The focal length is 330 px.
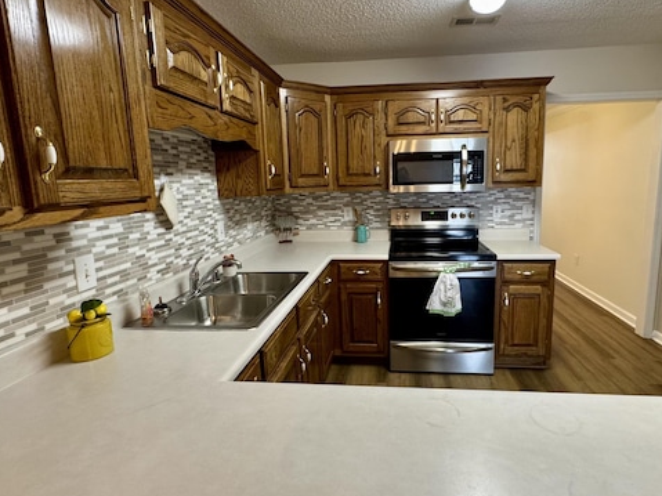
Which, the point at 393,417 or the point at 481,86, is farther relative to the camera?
the point at 481,86

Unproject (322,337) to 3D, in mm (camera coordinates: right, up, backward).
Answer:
(-34, -577, -2233)

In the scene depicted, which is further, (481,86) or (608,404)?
(481,86)

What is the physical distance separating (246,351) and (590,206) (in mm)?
4010

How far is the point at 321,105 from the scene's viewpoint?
2.53m

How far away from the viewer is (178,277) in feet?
5.97

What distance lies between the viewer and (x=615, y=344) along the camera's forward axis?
2592mm

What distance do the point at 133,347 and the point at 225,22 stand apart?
76.3 inches

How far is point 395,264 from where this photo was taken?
234 cm

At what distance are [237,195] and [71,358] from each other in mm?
1244

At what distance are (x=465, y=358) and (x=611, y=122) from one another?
2.79 m

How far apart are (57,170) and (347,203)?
2293 mm

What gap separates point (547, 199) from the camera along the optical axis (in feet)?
14.4

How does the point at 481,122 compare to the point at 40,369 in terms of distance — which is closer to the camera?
the point at 40,369

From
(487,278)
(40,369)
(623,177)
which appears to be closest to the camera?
(40,369)

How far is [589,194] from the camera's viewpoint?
3420 mm

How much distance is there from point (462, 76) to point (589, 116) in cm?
195

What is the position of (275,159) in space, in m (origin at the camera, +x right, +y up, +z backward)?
(-0.36, 0.63, -2.32)

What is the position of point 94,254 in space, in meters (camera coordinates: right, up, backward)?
(-0.89, -0.02, -1.38)

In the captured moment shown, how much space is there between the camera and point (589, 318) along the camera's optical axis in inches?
121

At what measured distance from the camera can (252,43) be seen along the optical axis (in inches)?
94.3

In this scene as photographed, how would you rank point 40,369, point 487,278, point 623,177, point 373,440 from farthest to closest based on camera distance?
point 623,177
point 487,278
point 40,369
point 373,440

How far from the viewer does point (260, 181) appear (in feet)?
6.97
